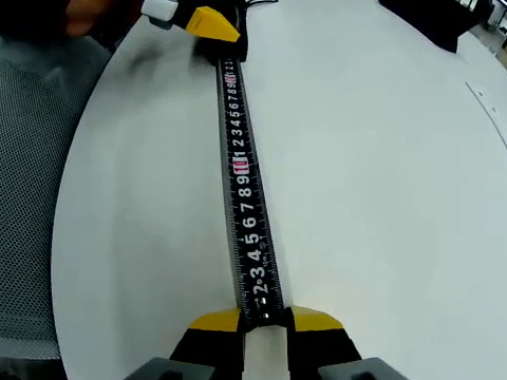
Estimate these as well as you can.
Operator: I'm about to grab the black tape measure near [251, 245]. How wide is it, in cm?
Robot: 2.3 cm
